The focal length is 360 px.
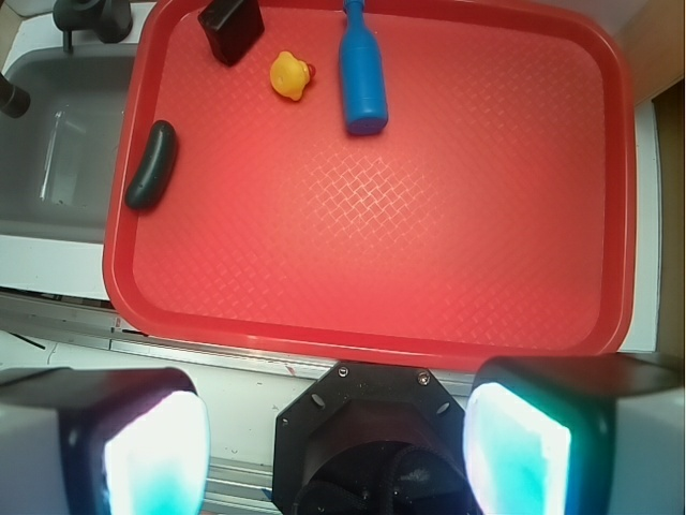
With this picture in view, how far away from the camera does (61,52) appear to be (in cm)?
30.6

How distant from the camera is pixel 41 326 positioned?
29.2cm

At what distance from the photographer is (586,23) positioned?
27.6 cm

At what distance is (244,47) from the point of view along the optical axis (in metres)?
0.286

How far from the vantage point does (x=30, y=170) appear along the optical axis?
31.2cm

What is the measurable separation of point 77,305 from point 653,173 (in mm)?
511

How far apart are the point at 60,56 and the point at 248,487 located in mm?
424

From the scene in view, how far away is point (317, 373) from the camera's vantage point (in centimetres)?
27.8

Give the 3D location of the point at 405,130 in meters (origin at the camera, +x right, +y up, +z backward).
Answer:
(0.064, 0.107, -0.283)

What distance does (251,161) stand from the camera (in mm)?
285

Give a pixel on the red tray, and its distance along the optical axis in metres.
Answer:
(612,216), 0.271 metres

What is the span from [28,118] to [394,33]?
1.156 feet

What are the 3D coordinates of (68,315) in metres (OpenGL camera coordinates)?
(-0.222, -0.046, -0.291)

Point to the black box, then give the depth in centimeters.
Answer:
(232,28), 26.1 centimeters

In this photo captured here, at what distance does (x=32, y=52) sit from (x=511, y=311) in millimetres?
501

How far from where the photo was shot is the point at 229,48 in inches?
10.79
